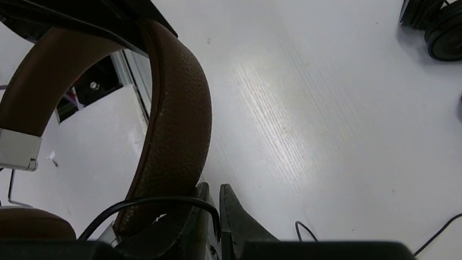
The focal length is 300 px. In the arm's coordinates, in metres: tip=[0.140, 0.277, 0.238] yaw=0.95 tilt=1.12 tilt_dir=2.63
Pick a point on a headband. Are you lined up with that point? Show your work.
Headband: at (174, 123)
Where the gripper would land, going straight down: (213, 189)
Gap right in the image ≈ -0.006 m
Gap up in the image ≈ 0.022 m
Image right, in the arm's axes = (cos(yaw), sin(yaw)) = (cos(0.95), sin(0.95)) = (0.582, 0.813)
Image up, in the arm's axes = (-sin(yaw), cos(yaw)) = (-0.813, 0.582)
Move = gap right × image right + gap up × image up = -0.006 × (0.582, 0.813) + 0.022 × (-0.813, 0.582) = (-0.021, 0.008) m
Goal = tip + move = (0.140, 0.277) + (-0.021, 0.008) = (0.119, 0.285) m
Distance to move = √((-0.021)² + 0.008²) = 0.022 m
Lined up (within 0.02 m)? 0.022 ≥ 0.02, so no
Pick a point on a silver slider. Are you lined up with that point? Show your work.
Silver slider: at (9, 151)
Where the gripper would land, going straight down: (213, 189)
Gap right in the image ≈ -0.139 m
Gap up in the image ≈ 0.027 m
Image right, in the arm's axes = (cos(yaw), sin(yaw)) = (cos(0.95), sin(0.95)) = (0.582, 0.813)
Image up, in the arm's axes = (-sin(yaw), cos(yaw)) = (-0.813, 0.582)
Move = gap right × image right + gap up × image up = -0.139 × (0.582, 0.813) + 0.027 × (-0.813, 0.582) = (-0.103, -0.097) m
Goal = tip + move = (0.140, 0.277) + (-0.103, -0.097) = (0.037, 0.180) m
Distance to move = √((-0.103)² + (-0.097)²) = 0.141 m
Lined up (within 0.02 m)? 0.141 ≥ 0.02, so no
